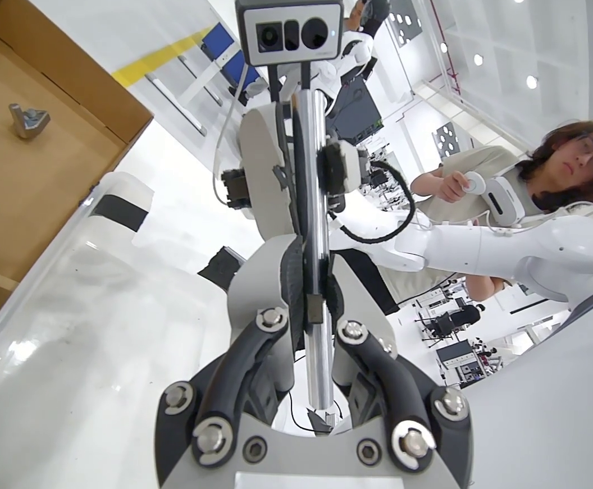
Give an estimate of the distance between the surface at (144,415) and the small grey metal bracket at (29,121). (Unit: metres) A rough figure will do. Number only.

0.33

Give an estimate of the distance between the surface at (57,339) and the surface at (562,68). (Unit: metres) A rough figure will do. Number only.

5.44

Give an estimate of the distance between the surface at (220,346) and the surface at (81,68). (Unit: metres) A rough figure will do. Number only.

0.41

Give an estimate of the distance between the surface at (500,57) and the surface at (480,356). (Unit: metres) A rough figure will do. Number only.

4.90

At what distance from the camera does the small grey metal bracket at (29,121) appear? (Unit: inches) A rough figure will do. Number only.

11

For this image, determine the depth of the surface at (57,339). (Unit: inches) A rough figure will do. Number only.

9

